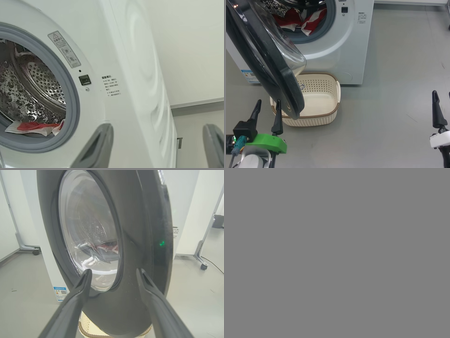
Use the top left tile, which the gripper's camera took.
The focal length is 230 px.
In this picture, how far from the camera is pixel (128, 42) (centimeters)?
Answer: 54.8
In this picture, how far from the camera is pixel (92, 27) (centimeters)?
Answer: 45.4
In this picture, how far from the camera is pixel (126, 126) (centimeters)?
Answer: 51.2
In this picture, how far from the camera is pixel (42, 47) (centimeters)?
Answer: 50.0
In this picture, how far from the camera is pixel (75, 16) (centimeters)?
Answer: 45.4
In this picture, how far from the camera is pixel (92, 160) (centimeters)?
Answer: 8.7
